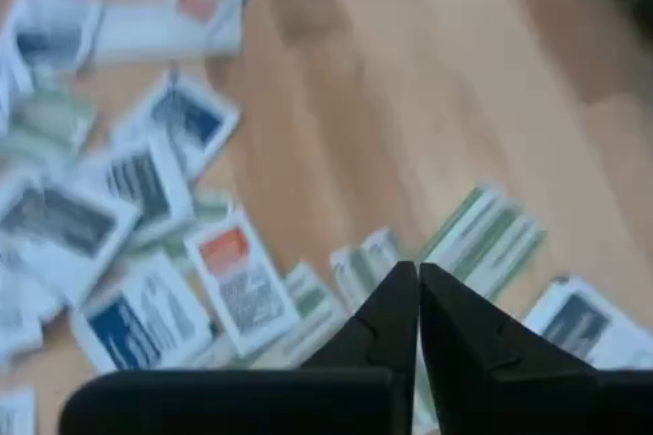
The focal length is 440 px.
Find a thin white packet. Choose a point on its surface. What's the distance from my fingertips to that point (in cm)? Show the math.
Where the fingertips would meet: at (418, 278), depth ≈ 10.9 cm
Thin white packet: at (139, 328), depth ≈ 19.6 cm
Forward = object depth − fingertip depth = 19.6 − 10.9 = 8.7 cm
Right of the fingertips ≈ -11.8 cm
Down from the fingertips ≈ 3.8 cm
Distance = √(forward² + right² + down²) = √(8.7² + (-11.8)² + 3.8²) = 15.1 cm
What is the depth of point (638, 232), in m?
0.210
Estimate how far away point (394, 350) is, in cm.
6.3
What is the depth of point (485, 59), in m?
0.234
